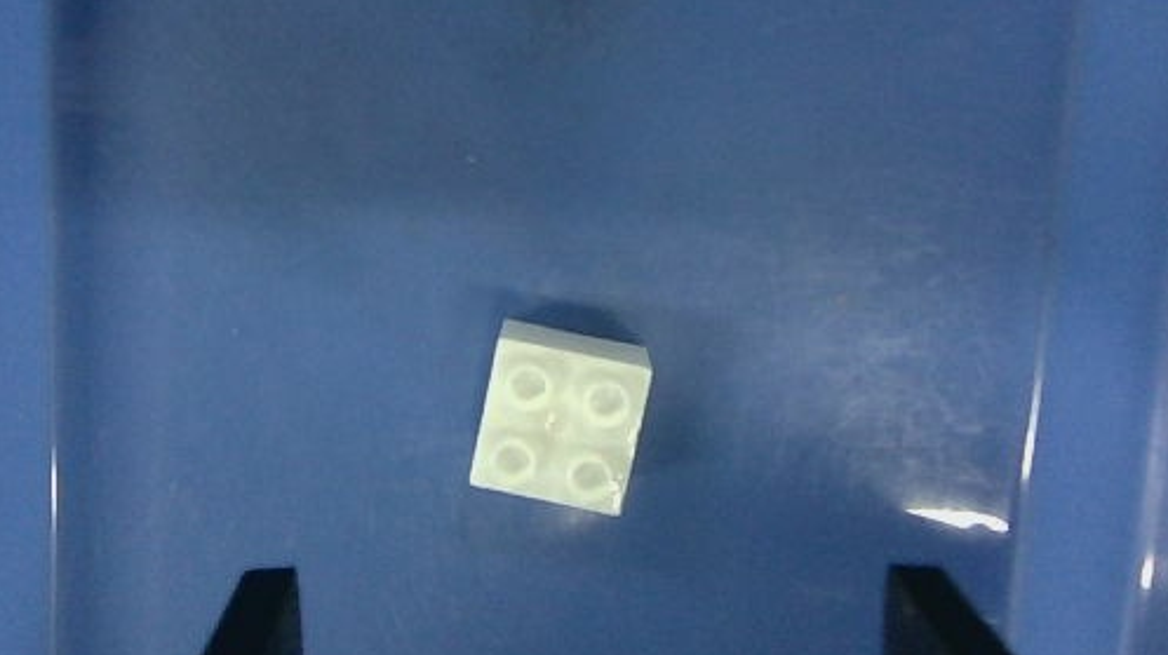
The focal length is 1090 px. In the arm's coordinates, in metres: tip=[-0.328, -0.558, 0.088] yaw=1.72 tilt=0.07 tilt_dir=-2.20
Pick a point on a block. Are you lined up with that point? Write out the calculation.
Block: at (567, 395)
Where the gripper would land: (592, 458)
Offset right in the image ≈ -0.005 m
Offset up in the image ≈ 0.013 m
Image right, in the arm's axes = (cos(yaw), sin(yaw)) = (cos(1.72), sin(1.72)) = (-0.149, 0.989)
Image up, in the arm's axes = (-sin(yaw), cos(yaw)) = (-0.989, -0.149)
Move = offset right × image right + offset up × image up = -0.005 × (-0.149, 0.989) + 0.013 × (-0.989, -0.149) = (-0.012, -0.007) m
Target = tip + move = (-0.328, -0.558) + (-0.012, -0.007) = (-0.340, -0.565) m
Length of the move = √((-0.012)² + (-0.007)²) = 0.014 m
Lined up (within 0.02 m)? 0.014 < 0.02, so yes
